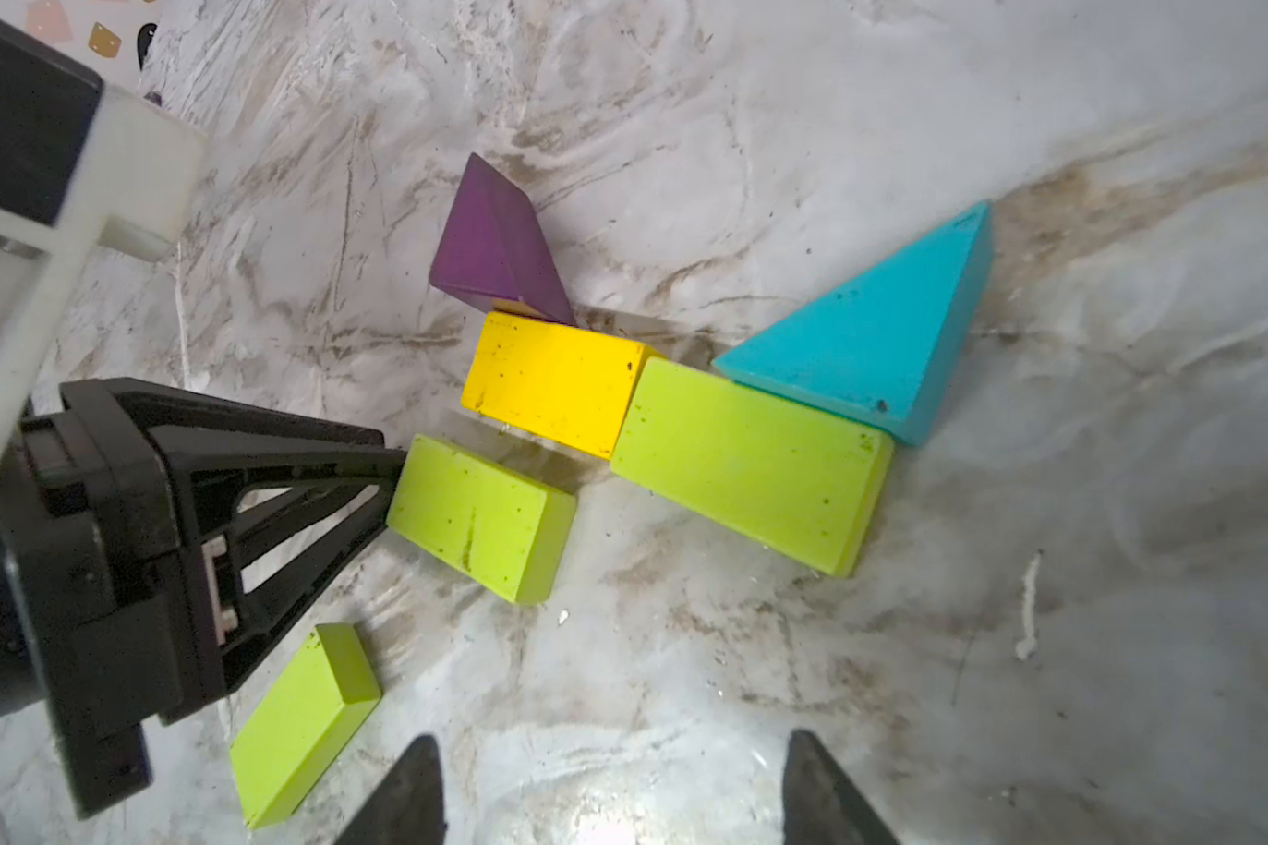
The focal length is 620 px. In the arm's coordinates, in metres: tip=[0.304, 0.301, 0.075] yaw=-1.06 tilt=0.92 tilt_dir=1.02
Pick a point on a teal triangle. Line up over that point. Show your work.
Teal triangle: at (863, 357)
Spot straight below the gripper: (753, 723)
Gap right in the image ≈ 0.038 m
Gap up in the image ≈ 0.065 m
Image right, in the arm's axes = (cos(yaw), sin(yaw)) = (cos(-1.06), sin(-1.06)) = (0.489, -0.872)
Image up, in the arm's axes = (-sin(yaw), cos(yaw)) = (0.872, 0.489)
Move = gap right × image right + gap up × image up = 0.038 × (0.489, -0.872) + 0.065 × (0.872, 0.489) = (0.075, -0.001) m
New position = tip + move = (0.304, 0.301) + (0.075, -0.001) = (0.379, 0.300) m
Distance to move = √(0.075² + (-0.001)²) = 0.075 m
Already lined up (within 0.02 m)? 0.075 ≥ 0.02, so no
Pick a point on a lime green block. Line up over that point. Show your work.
Lime green block: at (770, 465)
Spot straight below the gripper: (753, 723)
Gap right in the image ≈ 0.014 m
Gap up in the image ≈ 0.051 m
Image right, in the arm's axes = (cos(yaw), sin(yaw)) = (cos(-1.06), sin(-1.06)) = (0.489, -0.872)
Image up, in the arm's axes = (-sin(yaw), cos(yaw)) = (0.872, 0.489)
Move = gap right × image right + gap up × image up = 0.014 × (0.489, -0.872) + 0.051 × (0.872, 0.489) = (0.051, 0.013) m
New position = tip + move = (0.304, 0.301) + (0.051, 0.013) = (0.355, 0.314) m
Distance to move = √(0.051² + 0.013²) = 0.053 m
Already lined up (within 0.02 m)? 0.053 ≥ 0.02, so no
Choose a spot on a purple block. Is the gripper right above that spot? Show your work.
Purple block: at (493, 269)
Spot straight below the gripper: (753, 723)
Gap right in the image ≈ -0.056 m
Gap up in the image ≈ 0.108 m
Image right, in the arm's axes = (cos(yaw), sin(yaw)) = (cos(-1.06), sin(-1.06)) = (0.489, -0.872)
Image up, in the arm's axes = (-sin(yaw), cos(yaw)) = (0.872, 0.489)
Move = gap right × image right + gap up × image up = -0.056 × (0.489, -0.872) + 0.108 × (0.872, 0.489) = (0.067, 0.102) m
New position = tip + move = (0.304, 0.301) + (0.067, 0.102) = (0.371, 0.403) m
Distance to move = √(0.067² + 0.102²) = 0.122 m
Lined up (within 0.02 m)? 0.122 ≥ 0.02, so no
